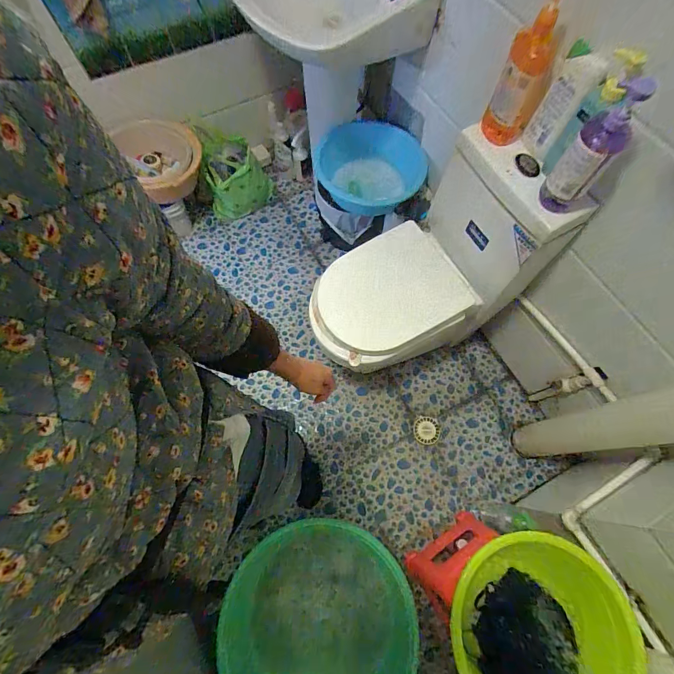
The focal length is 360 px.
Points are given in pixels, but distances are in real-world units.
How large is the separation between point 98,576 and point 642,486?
1.15m

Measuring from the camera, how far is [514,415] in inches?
55.70

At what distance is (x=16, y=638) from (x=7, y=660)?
0.01 meters

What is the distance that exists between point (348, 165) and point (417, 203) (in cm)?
36.7

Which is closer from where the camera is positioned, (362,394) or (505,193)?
(505,193)

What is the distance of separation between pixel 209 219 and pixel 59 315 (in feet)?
5.88

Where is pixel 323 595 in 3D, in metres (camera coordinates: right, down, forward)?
(-0.045, 0.832, 1.163)

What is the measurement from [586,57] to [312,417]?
125.9 centimetres

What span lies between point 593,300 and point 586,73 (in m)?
0.64

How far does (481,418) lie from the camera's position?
1.42 m

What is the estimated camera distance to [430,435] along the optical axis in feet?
4.60

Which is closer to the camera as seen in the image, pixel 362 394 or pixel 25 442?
pixel 25 442

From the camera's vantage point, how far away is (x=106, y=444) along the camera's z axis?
20.6 centimetres

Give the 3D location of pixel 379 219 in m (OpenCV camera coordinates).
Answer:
(0.173, -0.473, 1.458)

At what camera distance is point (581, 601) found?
846 millimetres

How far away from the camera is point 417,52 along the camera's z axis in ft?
3.69

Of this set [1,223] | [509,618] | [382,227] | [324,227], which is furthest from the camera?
[324,227]

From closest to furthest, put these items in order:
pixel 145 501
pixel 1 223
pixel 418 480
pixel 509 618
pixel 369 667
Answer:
1. pixel 1 223
2. pixel 145 501
3. pixel 509 618
4. pixel 369 667
5. pixel 418 480

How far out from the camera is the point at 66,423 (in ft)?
0.52

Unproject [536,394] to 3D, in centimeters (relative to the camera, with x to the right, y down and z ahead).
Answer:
(78.6, 22.6, 142.2)

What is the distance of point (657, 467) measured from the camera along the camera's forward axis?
93.7 centimetres

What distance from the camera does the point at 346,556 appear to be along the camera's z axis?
119.6 cm

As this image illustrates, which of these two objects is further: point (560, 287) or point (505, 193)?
point (560, 287)
